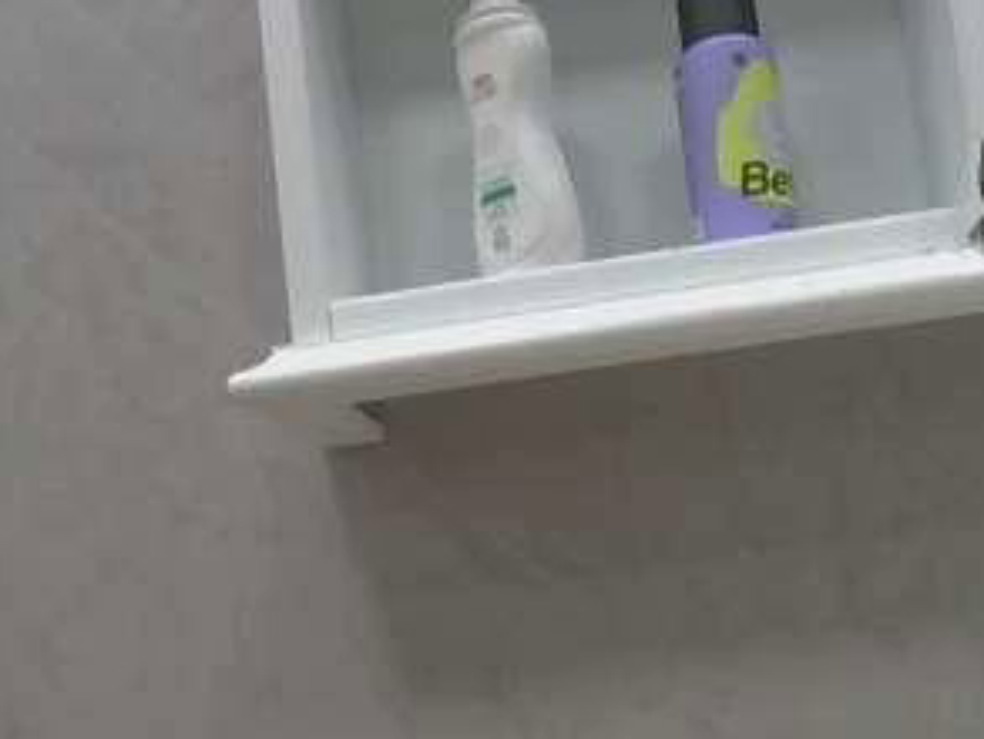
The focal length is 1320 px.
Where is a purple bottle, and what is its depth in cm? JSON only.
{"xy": [737, 142], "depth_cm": 53.2}
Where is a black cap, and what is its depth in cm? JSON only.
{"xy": [720, 1], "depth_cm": 53.8}
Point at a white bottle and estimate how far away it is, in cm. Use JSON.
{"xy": [528, 226], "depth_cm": 53.6}
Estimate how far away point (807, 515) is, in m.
0.595
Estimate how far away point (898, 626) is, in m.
0.586
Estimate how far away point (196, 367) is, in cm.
63.8
